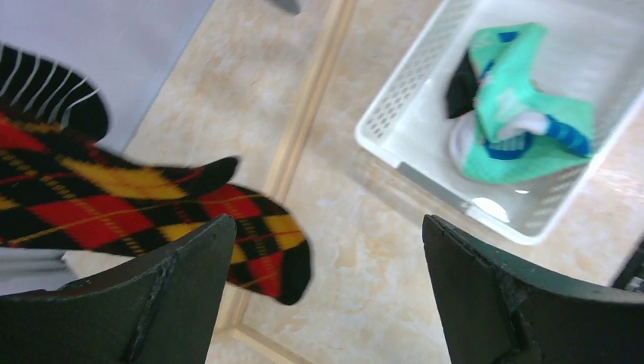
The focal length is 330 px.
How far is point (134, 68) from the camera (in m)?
0.575
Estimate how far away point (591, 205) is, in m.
0.343
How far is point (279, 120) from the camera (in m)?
0.499
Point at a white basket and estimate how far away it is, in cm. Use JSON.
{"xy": [588, 64], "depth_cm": 36.4}
